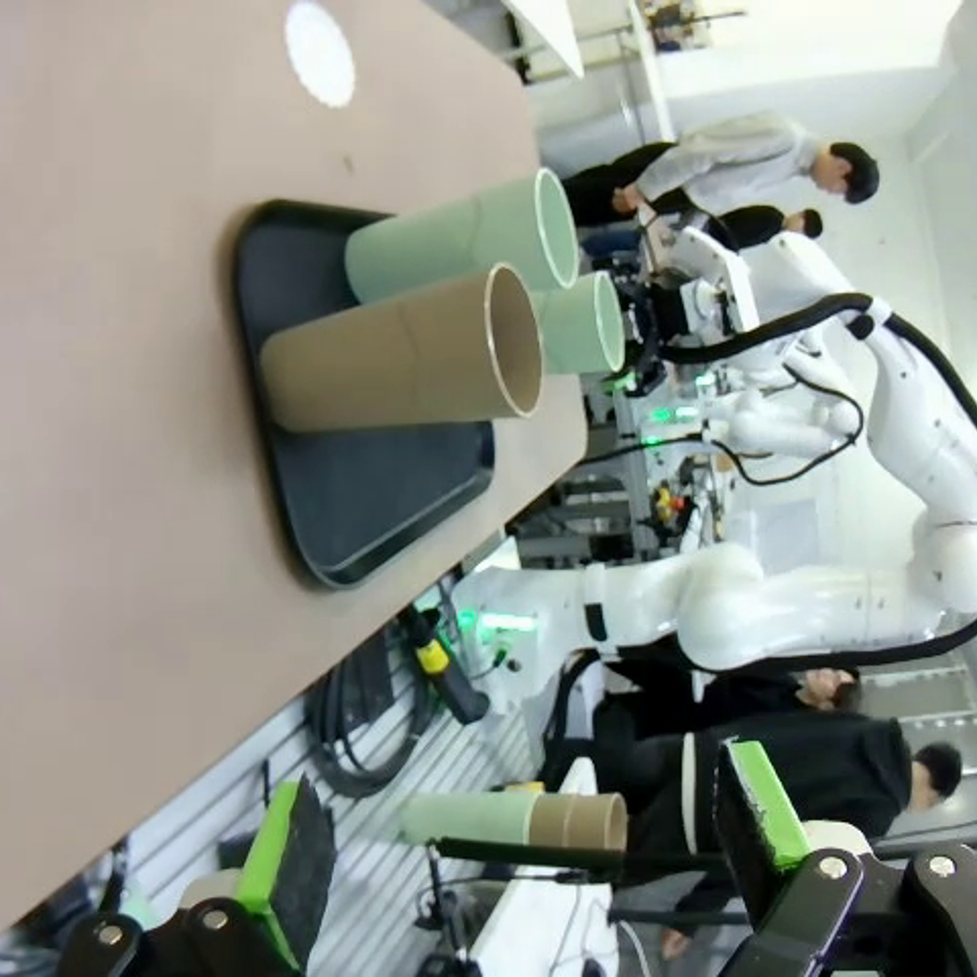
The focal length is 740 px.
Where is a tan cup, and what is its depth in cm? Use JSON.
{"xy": [448, 351], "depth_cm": 37.4}
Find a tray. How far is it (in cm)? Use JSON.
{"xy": [357, 493], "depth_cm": 52.8}
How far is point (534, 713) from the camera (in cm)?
120.6
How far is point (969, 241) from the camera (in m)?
3.625
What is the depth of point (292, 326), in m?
0.470
